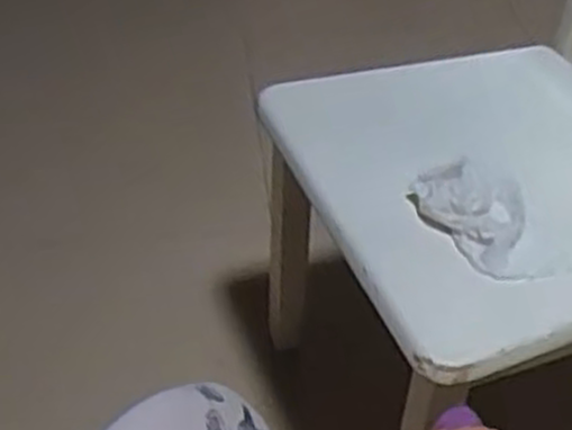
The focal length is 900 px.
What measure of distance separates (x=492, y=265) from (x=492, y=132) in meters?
0.184

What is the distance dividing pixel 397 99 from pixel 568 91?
20.9cm

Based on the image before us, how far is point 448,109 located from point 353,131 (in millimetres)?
108

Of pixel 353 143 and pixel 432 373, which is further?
pixel 353 143

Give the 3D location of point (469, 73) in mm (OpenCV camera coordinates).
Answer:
(215, -165, 1056)

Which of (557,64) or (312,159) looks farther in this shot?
(557,64)

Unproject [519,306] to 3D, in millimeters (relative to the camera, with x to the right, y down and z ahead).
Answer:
(205, 80, 789)

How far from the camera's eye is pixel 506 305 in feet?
2.587

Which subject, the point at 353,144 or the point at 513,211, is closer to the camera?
the point at 513,211

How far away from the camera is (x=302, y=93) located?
104.6 centimetres

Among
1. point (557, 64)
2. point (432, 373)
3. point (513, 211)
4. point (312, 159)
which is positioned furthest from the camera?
point (557, 64)

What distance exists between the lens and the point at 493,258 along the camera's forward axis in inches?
32.43

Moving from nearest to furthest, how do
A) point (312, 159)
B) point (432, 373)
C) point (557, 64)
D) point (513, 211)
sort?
point (432, 373) → point (513, 211) → point (312, 159) → point (557, 64)

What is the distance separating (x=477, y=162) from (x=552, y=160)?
0.280ft

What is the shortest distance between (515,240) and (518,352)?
11.9 centimetres

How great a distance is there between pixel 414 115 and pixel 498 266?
0.236m

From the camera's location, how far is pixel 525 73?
3.490 feet

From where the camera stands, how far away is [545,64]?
1.090m

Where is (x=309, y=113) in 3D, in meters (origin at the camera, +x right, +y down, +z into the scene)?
(0.027, -0.115, 1.015)

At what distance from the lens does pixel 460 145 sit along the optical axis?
92.6 centimetres

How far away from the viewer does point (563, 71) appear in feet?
3.570

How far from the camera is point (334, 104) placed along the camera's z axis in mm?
1027

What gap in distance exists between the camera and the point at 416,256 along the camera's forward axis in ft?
2.738
